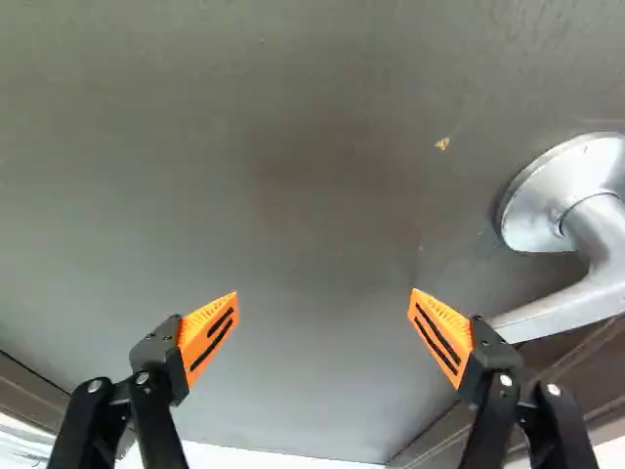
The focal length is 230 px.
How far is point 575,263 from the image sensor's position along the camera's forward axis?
18.3cm

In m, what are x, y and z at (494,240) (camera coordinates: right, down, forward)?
(0.134, -0.002, 0.178)

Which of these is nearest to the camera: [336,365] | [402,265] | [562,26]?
[562,26]

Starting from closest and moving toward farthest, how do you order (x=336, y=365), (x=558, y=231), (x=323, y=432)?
(x=558, y=231)
(x=336, y=365)
(x=323, y=432)

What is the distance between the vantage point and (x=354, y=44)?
11.6 cm

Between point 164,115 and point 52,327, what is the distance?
437 mm

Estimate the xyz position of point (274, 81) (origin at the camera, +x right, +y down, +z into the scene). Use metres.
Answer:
(-0.025, -0.091, 0.129)

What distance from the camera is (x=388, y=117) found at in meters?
0.134

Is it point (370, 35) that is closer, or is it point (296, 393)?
point (370, 35)

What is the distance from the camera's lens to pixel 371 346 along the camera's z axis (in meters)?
0.287

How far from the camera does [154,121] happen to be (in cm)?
14.9

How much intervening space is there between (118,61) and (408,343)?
345 millimetres

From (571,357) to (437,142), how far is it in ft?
0.759

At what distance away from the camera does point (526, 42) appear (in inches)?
4.22

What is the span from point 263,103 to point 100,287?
29.4 centimetres

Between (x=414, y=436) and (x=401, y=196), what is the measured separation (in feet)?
1.942

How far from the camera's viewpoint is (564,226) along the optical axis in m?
0.140

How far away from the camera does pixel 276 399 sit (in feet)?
1.419

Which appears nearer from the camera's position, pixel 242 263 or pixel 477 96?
pixel 477 96

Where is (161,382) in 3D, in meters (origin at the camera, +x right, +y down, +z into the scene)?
(-0.072, 0.063, 0.105)

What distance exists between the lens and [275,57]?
0.401 feet

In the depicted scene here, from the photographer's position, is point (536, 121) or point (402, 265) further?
point (402, 265)

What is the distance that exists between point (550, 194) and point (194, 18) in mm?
223
